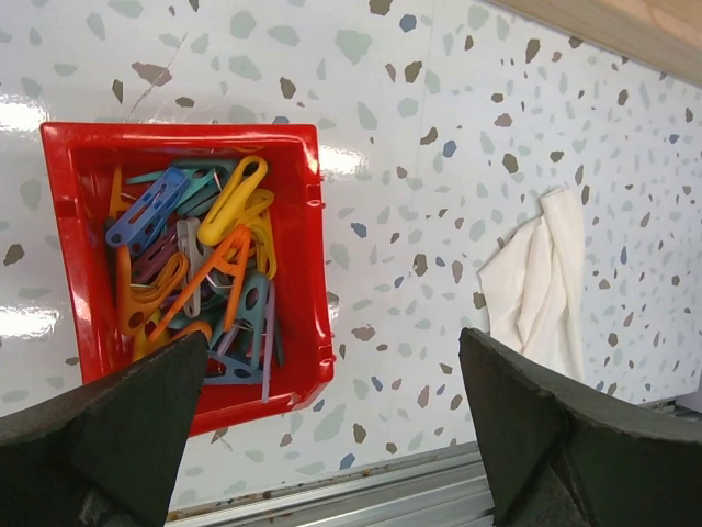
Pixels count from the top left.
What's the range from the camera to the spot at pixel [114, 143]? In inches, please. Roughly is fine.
~7 inches
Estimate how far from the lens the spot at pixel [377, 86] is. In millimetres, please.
~319 millimetres
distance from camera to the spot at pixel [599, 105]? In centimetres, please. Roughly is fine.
~43 centimetres
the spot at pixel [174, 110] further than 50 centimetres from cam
no
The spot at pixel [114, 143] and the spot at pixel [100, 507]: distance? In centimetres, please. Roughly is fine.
~15 centimetres
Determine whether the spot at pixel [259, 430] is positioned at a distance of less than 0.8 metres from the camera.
yes
